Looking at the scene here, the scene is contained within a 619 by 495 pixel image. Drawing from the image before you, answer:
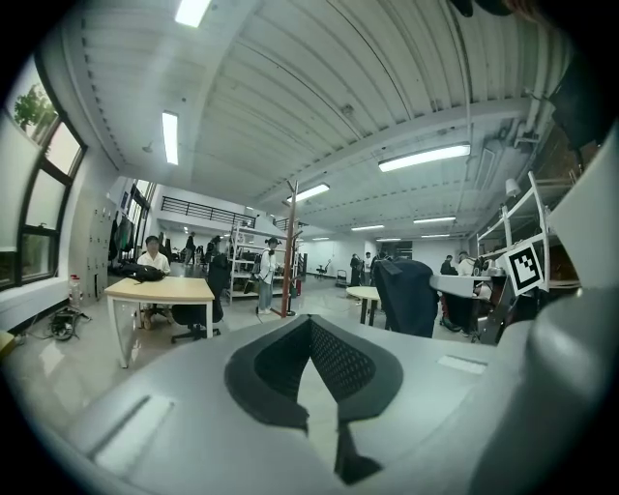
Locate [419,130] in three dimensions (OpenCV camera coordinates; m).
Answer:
(1.276, -1.341, 1.173)

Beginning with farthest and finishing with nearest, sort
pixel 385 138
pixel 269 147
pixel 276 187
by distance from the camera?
pixel 276 187
pixel 269 147
pixel 385 138

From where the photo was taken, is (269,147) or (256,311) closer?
(269,147)

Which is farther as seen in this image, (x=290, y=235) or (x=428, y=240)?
(x=428, y=240)

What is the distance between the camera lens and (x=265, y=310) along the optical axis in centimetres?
277.2

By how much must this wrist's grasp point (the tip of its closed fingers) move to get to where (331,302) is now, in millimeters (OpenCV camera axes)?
(650, 1563, 3922)

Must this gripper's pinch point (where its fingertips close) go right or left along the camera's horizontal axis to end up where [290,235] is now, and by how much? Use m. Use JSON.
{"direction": "left", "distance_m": 0.121}

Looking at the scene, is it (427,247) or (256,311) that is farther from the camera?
(427,247)

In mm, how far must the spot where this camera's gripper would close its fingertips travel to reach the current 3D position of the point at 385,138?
2194

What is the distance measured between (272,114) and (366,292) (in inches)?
110.12

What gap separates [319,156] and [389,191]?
6.366 ft

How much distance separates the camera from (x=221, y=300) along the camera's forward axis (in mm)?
3162

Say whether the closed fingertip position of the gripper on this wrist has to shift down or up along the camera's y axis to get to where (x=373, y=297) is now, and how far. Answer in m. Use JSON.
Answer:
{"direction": "down", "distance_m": 0.641}

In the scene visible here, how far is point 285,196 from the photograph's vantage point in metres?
3.97

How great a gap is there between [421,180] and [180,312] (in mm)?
4346

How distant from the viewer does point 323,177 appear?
2846 millimetres

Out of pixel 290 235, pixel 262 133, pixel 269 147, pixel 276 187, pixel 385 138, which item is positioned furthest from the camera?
pixel 276 187

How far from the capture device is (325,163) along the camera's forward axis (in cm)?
221.7

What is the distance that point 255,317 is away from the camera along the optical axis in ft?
8.28

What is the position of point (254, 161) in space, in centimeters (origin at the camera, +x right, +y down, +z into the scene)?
(-99.8, -157.5, 242.5)

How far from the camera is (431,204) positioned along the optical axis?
3.26 metres

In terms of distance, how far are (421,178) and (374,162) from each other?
1100 millimetres

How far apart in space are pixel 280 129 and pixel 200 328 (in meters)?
2.84

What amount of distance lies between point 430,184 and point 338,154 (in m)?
2.14

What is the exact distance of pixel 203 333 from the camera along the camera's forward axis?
1.46 metres

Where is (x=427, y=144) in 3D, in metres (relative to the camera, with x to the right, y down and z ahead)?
(1.709, -1.457, 1.489)

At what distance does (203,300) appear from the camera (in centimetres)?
112.3
